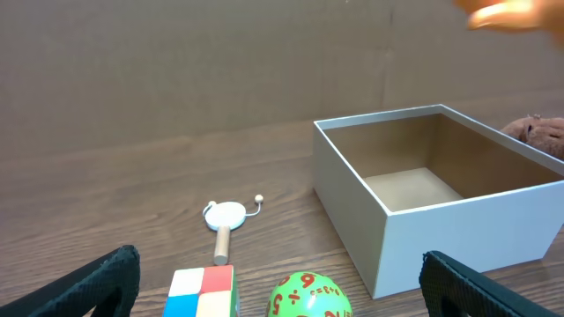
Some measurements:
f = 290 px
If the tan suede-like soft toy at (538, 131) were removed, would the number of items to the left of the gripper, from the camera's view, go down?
no
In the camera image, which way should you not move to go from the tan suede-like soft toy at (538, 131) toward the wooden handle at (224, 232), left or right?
right
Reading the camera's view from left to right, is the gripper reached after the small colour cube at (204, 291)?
yes
